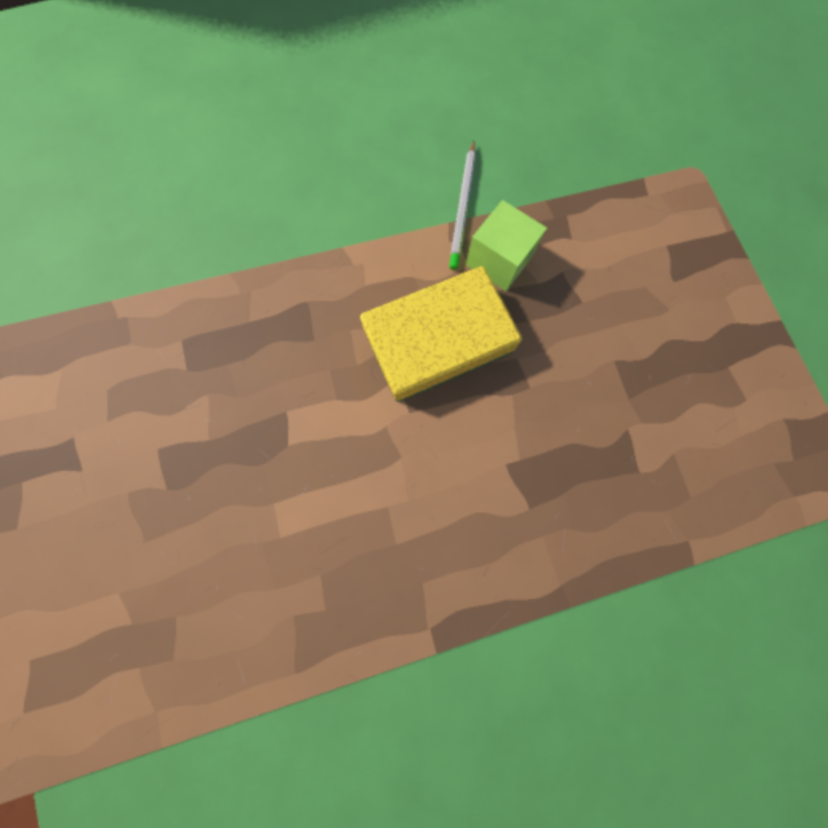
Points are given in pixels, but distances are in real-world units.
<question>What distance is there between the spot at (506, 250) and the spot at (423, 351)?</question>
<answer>About 3.5 inches.</answer>
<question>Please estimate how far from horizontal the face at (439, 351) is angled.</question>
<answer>About 0 deg.</answer>
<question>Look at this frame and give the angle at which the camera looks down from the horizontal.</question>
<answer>About 80 deg.</answer>
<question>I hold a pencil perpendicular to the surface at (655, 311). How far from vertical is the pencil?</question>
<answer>About 0 deg.</answer>
